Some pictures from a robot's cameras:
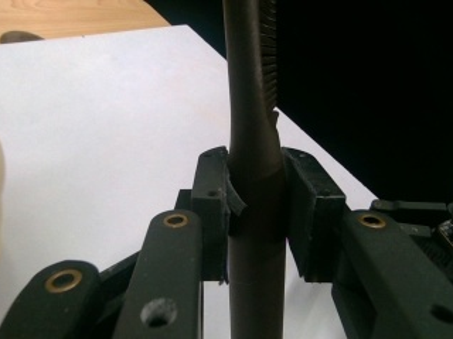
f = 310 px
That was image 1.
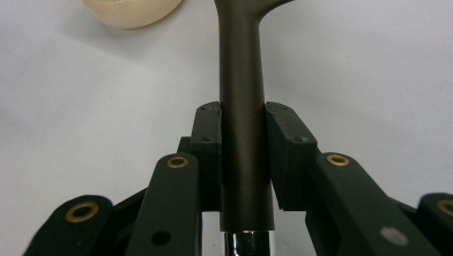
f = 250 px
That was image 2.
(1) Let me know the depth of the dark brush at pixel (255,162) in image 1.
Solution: 92 millimetres
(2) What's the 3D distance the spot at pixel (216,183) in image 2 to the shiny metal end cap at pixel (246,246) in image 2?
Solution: 21 millimetres
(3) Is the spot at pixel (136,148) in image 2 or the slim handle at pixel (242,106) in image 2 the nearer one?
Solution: the slim handle at pixel (242,106) in image 2
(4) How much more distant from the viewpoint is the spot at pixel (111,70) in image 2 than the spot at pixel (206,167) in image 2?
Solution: 140 millimetres
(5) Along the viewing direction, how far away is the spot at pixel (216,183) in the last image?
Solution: 73 millimetres
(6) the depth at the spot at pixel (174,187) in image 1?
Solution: 280 millimetres
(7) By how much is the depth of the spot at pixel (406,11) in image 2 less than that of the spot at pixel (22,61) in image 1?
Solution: 98 millimetres
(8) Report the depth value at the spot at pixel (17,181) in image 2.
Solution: 189 millimetres
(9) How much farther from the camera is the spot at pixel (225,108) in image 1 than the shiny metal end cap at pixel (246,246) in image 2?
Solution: 326 millimetres
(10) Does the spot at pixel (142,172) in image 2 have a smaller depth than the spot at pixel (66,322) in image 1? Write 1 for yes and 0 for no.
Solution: 0
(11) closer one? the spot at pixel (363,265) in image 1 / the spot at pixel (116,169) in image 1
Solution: the spot at pixel (363,265) in image 1
